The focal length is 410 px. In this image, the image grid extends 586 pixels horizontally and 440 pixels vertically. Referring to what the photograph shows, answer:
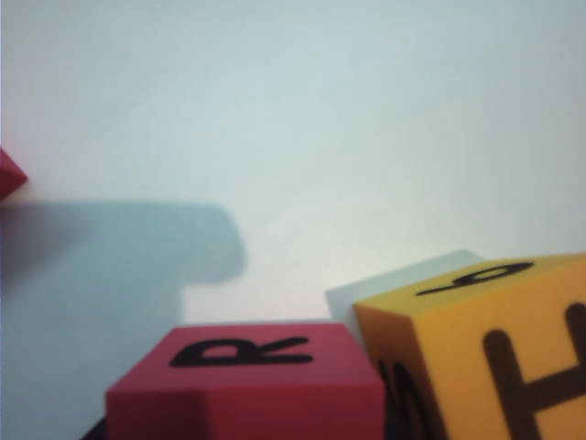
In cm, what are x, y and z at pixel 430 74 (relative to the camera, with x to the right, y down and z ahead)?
(4.7, -5.3, 15.2)

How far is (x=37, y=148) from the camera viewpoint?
0.434 feet

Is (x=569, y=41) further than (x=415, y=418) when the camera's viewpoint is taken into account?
Yes

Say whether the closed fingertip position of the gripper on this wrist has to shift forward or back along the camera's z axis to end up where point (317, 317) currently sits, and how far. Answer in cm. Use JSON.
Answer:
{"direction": "forward", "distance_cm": 4.0}

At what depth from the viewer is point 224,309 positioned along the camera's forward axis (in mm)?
132

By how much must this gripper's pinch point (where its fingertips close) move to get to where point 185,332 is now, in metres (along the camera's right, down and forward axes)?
(-0.024, -0.006, 0.025)

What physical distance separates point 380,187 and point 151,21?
97 millimetres

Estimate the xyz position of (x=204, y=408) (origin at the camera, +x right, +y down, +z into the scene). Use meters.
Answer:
(-0.016, 0.031, 0.069)

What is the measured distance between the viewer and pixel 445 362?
0.285ft

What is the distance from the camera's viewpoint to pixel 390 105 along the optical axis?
14.9 centimetres

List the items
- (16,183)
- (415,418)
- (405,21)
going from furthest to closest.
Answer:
(405,21)
(16,183)
(415,418)

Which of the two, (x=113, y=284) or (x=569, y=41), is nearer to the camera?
(x=113, y=284)

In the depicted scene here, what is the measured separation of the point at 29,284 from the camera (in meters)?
0.126

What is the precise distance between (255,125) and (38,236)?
0.076 metres

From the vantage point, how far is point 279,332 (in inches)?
4.64

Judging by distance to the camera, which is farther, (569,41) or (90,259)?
(569,41)

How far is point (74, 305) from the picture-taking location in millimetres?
127

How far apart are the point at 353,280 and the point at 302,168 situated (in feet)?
0.136

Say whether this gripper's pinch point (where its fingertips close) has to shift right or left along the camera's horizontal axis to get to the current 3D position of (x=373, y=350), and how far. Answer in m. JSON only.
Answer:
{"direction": "right", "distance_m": 0.031}

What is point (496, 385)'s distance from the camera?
0.285 ft

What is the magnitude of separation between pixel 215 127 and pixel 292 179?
0.031 metres

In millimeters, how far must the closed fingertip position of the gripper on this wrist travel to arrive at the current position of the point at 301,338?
19

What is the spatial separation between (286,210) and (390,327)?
54 millimetres

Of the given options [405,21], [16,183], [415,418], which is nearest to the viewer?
[415,418]

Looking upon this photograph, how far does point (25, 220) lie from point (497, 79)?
0.168 meters

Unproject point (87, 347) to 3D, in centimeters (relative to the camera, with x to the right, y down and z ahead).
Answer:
(-6.4, 3.8, 12.5)

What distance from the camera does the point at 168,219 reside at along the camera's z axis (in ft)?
0.439
